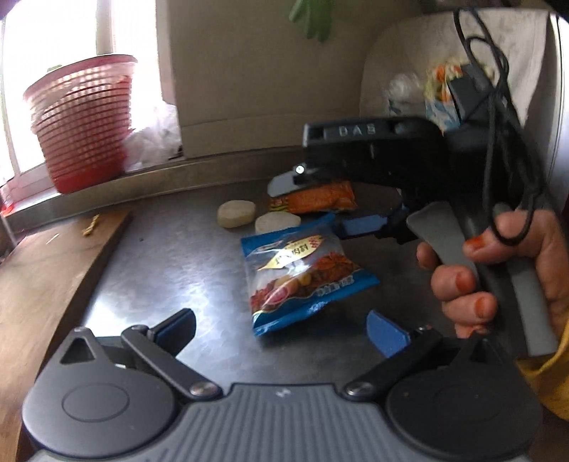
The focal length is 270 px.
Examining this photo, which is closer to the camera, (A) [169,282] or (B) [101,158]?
(A) [169,282]

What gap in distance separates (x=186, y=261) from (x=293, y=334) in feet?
0.452

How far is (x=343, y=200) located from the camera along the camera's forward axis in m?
0.319

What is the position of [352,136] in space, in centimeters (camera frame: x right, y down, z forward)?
(3.1, -5.1, 11.0)

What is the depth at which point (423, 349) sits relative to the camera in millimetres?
73

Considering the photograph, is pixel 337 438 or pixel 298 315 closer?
pixel 337 438

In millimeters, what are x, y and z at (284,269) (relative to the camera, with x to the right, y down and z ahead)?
(1, 17, 200)

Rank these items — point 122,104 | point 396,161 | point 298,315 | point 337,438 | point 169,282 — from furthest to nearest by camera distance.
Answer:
point 122,104 → point 169,282 → point 298,315 → point 396,161 → point 337,438

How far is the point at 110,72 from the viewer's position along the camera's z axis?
0.909 feet

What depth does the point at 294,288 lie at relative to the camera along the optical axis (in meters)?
0.185

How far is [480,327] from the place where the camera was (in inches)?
4.27

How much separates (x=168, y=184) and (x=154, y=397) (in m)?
0.414

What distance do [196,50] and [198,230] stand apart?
283 millimetres

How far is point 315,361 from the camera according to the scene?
16.0cm

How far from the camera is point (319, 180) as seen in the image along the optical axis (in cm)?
14.4

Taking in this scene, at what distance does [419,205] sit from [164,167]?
386 mm

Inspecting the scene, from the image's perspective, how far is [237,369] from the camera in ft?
0.520

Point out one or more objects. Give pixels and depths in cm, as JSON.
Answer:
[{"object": "steel desk", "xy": [170, 256], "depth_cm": 26.6}, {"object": "crinkled blue plastic snack packet", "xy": [302, 273], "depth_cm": 18.9}]
